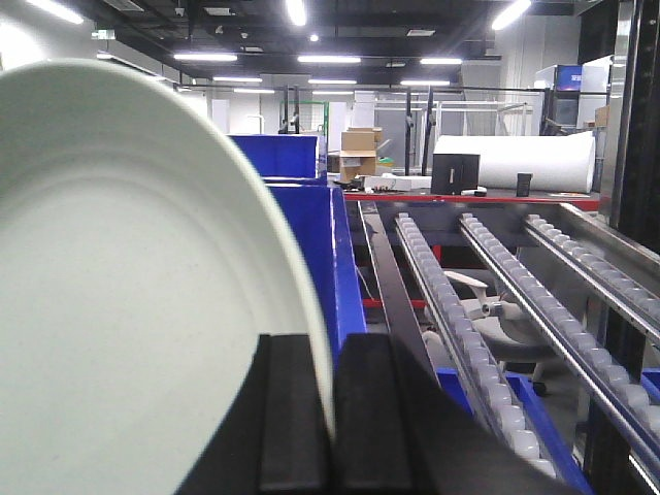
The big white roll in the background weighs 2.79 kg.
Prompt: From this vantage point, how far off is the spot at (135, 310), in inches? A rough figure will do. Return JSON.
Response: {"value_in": 6}

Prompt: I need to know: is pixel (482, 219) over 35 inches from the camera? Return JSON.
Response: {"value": true}

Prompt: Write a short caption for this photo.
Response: Workshop seen past a pale curved object

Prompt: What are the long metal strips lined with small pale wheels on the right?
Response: They look like roller tracks on a rack.

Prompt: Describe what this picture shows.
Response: A large pale, rounded object fills the left side close to the camera, with dark gripper parts below it and a rack of roller tracks, a blue panel, cardboard boxes and a big white roll in a brightly lit industrial room behind.

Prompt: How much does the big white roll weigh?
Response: 2.79 kg

